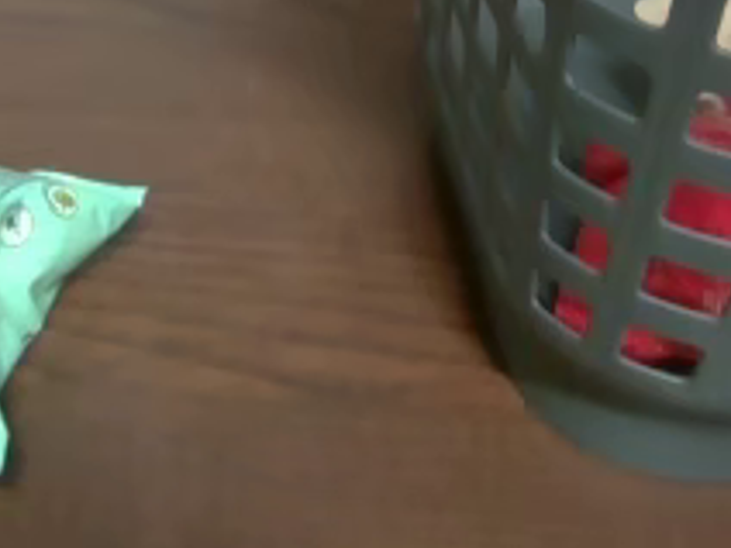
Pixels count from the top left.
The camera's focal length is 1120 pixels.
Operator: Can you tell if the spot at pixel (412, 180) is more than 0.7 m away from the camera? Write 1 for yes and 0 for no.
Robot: 0
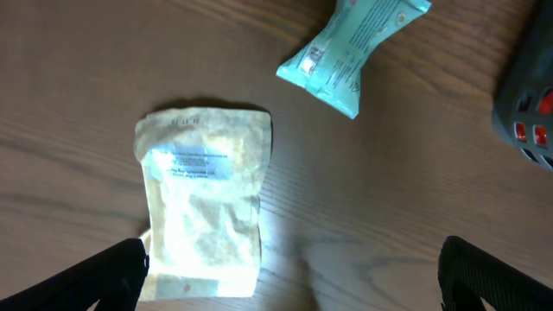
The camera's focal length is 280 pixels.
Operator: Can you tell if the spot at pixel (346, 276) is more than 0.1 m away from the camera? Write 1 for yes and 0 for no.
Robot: 1
